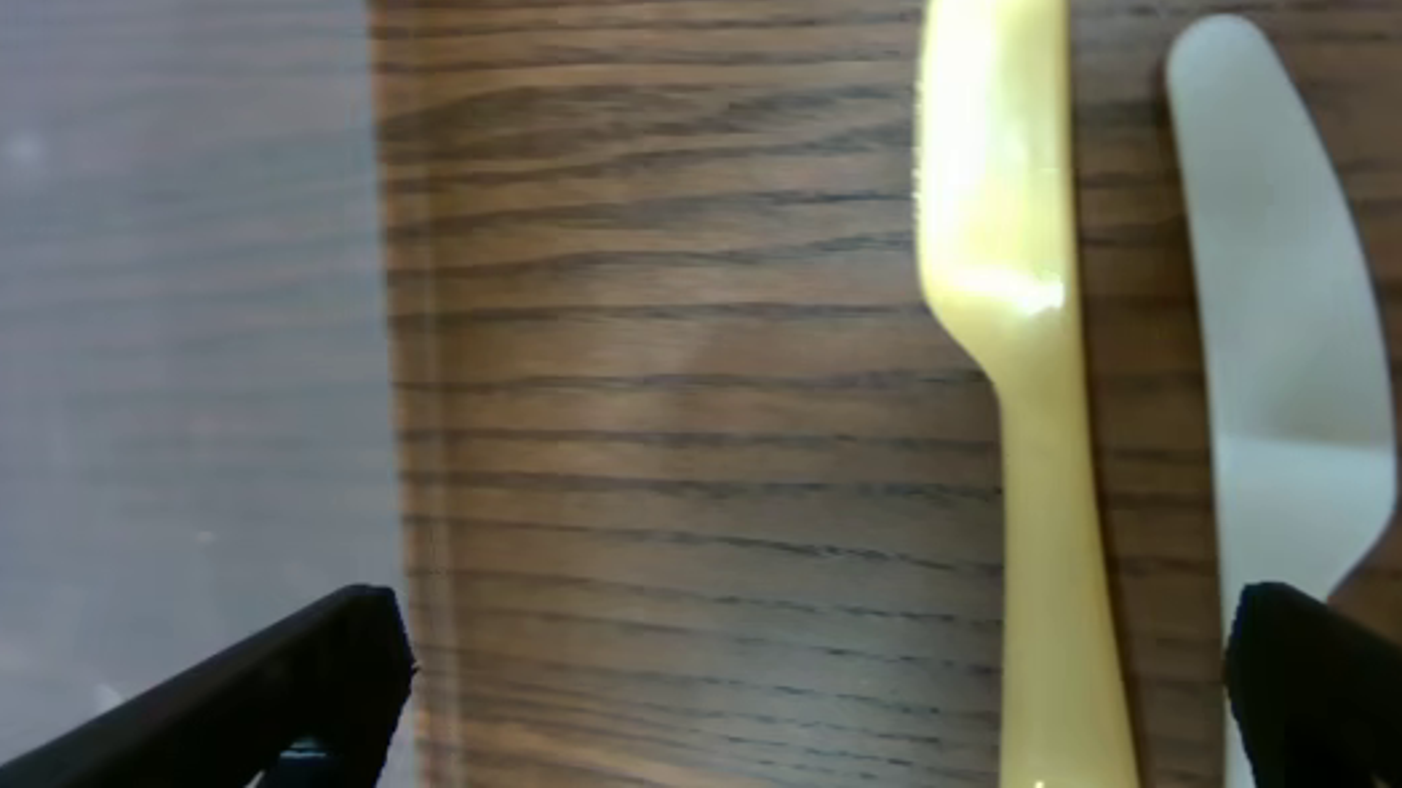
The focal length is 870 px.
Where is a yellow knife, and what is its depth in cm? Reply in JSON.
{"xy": [994, 177], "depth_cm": 12.4}
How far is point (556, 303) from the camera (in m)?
0.146
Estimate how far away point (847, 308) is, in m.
0.134
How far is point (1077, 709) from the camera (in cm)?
13.5
